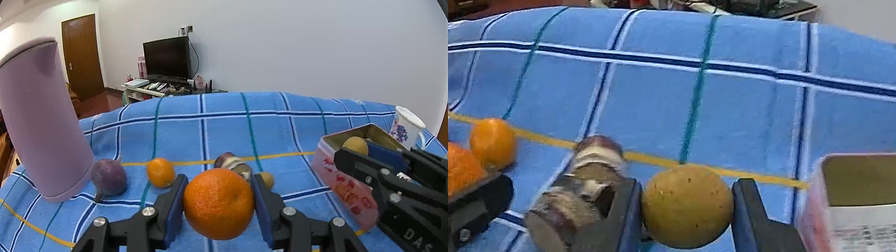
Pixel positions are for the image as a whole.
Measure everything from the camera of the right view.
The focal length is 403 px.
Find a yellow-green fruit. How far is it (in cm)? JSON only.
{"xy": [687, 206], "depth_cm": 10.6}
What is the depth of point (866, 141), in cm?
26.0
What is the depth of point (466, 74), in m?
0.364
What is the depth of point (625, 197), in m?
0.108
